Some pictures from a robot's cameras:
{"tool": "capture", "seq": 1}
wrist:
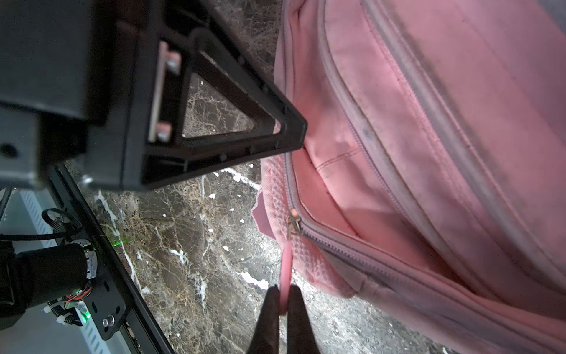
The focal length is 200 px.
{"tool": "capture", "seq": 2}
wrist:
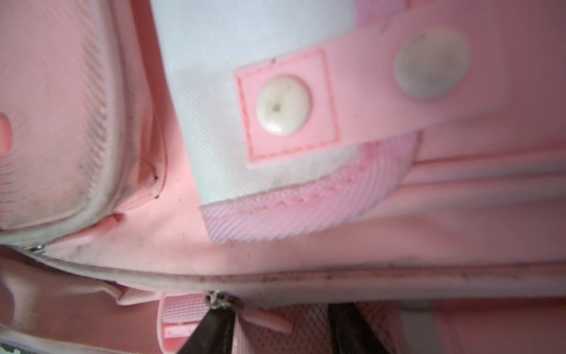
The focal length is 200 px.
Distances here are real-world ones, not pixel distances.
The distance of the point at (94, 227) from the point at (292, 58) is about 9.3 cm.
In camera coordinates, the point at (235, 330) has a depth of 7.6 cm.
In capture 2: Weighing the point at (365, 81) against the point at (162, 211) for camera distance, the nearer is the point at (365, 81).
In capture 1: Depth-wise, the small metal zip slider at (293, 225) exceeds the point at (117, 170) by 5.6 cm.
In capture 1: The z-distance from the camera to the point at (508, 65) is 8.9 cm.
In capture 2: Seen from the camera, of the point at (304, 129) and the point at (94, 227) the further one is the point at (94, 227).
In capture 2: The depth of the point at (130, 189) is 6.5 cm.
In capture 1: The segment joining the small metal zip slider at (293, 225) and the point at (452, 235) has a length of 8.2 cm.
